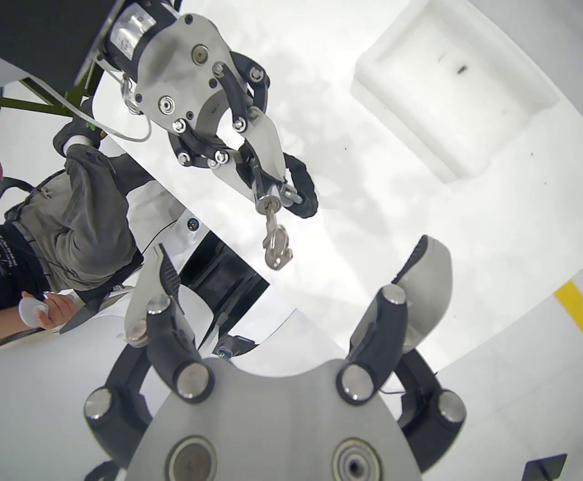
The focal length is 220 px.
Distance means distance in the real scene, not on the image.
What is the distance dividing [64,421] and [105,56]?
1.139 feet

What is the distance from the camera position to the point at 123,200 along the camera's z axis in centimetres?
61.3

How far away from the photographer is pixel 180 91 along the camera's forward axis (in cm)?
14.0

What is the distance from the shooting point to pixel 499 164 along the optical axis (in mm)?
326

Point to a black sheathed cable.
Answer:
[304,181]

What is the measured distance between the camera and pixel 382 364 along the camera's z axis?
0.06m

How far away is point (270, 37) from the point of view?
1.196 feet

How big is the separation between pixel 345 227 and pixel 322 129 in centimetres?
18.6

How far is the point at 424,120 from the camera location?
0.30m

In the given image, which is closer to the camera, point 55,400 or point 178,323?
point 178,323

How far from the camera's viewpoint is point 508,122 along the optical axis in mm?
300

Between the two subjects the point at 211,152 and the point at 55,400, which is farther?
the point at 55,400

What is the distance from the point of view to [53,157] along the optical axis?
1.35 m

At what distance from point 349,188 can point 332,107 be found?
14.4 cm

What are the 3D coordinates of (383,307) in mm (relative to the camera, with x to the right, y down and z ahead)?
(36, 26, 76)

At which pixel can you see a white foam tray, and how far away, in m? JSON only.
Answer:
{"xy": [396, 123], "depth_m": 0.353}

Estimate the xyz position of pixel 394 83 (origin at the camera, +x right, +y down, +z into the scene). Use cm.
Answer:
(16.5, -22.2, 30.3)

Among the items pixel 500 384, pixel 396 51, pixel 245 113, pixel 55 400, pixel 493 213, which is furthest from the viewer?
pixel 500 384

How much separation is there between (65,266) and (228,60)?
85.5 centimetres
